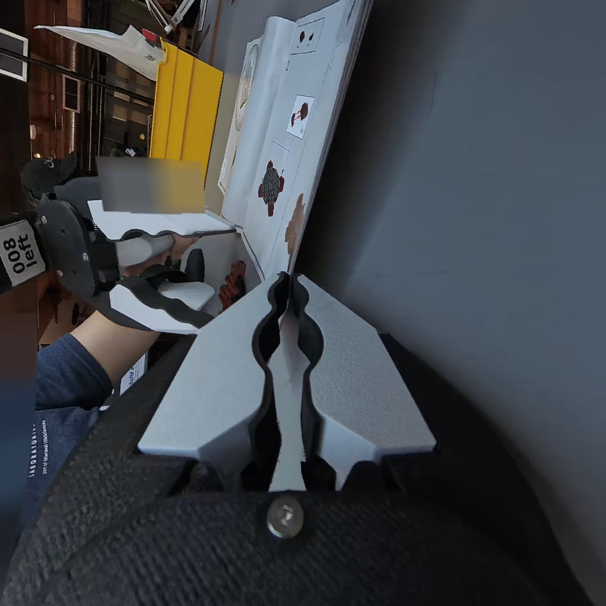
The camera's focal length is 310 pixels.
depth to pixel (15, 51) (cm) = 182.2
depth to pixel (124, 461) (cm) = 6.1
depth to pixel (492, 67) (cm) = 9.1
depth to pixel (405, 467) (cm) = 6.2
